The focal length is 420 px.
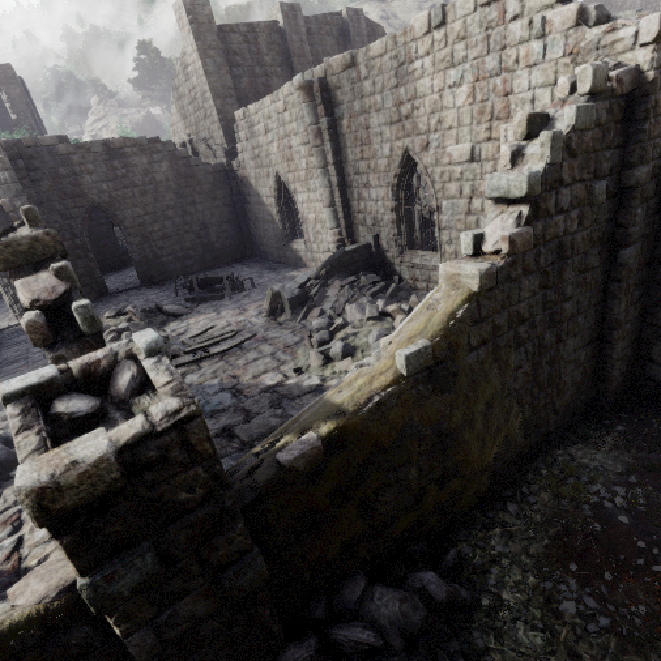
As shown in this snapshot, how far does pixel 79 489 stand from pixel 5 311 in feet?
81.4

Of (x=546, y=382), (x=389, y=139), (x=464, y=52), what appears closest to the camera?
(x=546, y=382)

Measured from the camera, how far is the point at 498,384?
6914 mm

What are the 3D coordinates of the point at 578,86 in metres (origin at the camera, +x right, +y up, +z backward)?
(3.94, 3.83, -6.58)

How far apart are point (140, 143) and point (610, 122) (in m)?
20.1

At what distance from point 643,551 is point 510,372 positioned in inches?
136

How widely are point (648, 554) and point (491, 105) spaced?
9.45 m

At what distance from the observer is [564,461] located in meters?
8.05

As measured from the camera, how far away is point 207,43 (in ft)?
70.4

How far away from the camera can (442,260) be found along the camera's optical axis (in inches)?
487

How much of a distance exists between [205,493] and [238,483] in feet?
2.98

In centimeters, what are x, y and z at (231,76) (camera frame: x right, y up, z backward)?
(-482, 1273, -2267)

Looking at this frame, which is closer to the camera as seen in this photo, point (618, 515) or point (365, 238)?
point (618, 515)

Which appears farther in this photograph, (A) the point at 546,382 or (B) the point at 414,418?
(A) the point at 546,382

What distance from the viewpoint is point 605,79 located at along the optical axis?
650 centimetres

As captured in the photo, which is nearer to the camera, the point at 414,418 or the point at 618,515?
the point at 414,418

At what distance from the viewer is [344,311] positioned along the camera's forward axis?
1256cm

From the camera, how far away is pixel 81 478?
10.8ft

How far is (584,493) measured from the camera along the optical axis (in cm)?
701

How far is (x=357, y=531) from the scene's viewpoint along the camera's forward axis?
5.60m

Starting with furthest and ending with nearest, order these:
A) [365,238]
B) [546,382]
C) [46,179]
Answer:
[46,179], [365,238], [546,382]

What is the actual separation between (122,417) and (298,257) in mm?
16858

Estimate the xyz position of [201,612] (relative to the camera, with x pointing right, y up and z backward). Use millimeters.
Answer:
(-1301, -2891, -4205)
